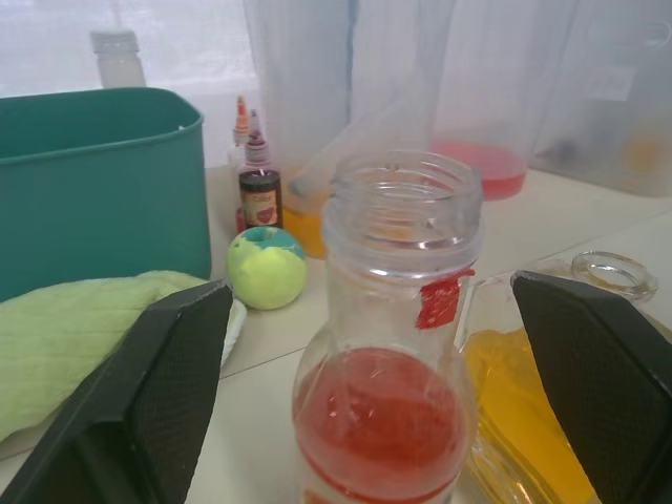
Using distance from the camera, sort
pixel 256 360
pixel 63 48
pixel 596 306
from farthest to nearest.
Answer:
pixel 63 48 > pixel 256 360 > pixel 596 306

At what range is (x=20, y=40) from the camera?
1.636 feet

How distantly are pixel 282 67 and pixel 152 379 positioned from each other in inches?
12.49

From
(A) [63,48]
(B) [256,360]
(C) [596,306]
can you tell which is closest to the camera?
(C) [596,306]

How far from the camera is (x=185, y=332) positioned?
7.1cm

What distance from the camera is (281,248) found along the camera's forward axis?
0.332 metres

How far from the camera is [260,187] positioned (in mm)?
371

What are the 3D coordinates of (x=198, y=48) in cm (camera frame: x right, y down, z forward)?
(-20.1, -29.1, 59.6)

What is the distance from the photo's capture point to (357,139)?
34.1 centimetres

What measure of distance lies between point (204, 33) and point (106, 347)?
51.5cm

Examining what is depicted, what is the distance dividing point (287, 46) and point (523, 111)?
307mm

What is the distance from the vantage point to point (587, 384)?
72mm

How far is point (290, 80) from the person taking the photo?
331mm

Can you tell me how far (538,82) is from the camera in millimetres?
471

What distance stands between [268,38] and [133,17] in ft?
1.096

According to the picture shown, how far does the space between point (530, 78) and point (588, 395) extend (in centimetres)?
48.4

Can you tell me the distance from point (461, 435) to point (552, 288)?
0.055 metres

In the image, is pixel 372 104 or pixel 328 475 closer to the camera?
pixel 328 475

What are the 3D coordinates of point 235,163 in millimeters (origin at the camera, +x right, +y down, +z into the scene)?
(-94, -79, 382)

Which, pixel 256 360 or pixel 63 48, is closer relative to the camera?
pixel 256 360

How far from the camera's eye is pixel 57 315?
0.238 meters

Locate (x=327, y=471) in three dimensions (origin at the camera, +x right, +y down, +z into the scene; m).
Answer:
(-0.003, 0.065, 0.120)

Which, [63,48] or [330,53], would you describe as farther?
[63,48]
